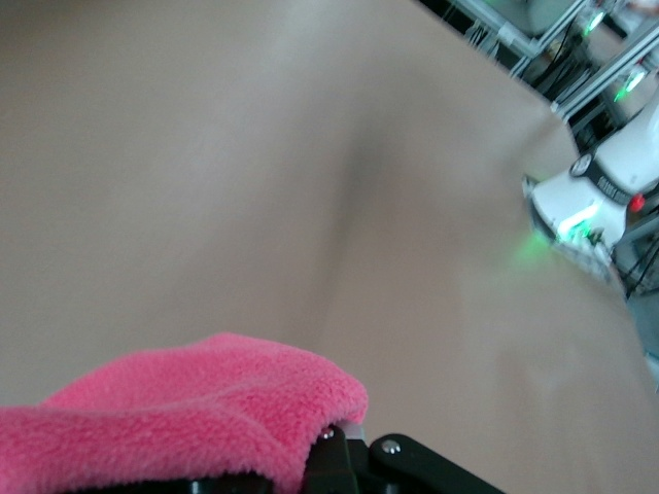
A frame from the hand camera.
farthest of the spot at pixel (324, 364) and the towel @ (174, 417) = the spot at pixel (324, 364)
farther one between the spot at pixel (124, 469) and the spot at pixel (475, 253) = the spot at pixel (475, 253)
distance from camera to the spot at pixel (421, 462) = 10.4 centimeters
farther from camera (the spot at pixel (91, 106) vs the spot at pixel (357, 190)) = the spot at pixel (357, 190)
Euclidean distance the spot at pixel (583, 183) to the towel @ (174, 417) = 91.3 centimeters
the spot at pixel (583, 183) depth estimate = 80.6 centimeters
